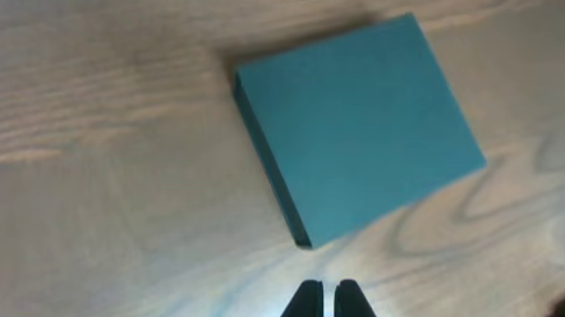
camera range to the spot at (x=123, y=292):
418 mm
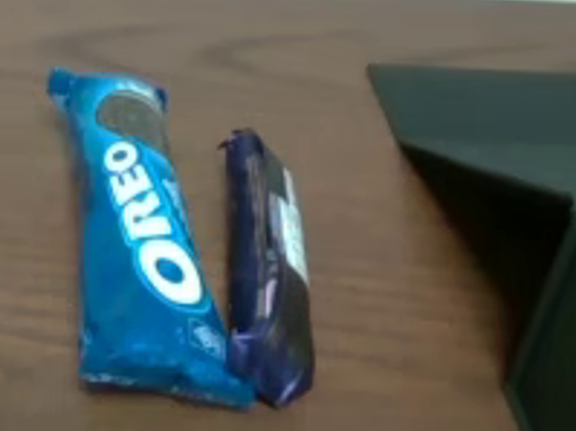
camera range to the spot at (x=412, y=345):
361 mm
